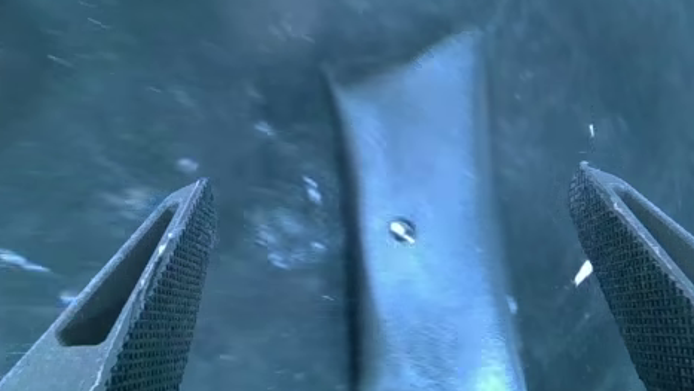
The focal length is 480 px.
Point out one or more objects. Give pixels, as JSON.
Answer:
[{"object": "black leather glasses case", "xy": [430, 237]}]

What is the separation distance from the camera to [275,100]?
22.5cm

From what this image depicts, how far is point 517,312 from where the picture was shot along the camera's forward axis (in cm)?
23.4

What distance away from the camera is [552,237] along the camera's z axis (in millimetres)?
245

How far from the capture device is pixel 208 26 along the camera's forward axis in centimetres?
22.3

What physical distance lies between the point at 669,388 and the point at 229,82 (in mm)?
197

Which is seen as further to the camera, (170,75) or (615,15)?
(615,15)

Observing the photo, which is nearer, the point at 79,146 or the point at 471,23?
the point at 79,146

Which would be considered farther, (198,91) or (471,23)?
(471,23)

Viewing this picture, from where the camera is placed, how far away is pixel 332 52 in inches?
9.23

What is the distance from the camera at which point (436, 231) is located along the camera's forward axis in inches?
7.72

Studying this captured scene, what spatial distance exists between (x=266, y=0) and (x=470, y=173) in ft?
0.416

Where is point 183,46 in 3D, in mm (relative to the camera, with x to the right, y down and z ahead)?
(-74, -67, 219)

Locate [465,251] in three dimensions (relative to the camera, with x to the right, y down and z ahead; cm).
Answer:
(4.9, 2.3, 19.6)

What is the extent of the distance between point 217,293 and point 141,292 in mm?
127

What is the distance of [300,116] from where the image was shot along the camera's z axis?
226 mm

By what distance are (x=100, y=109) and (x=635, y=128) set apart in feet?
0.901

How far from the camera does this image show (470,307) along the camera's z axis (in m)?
0.193
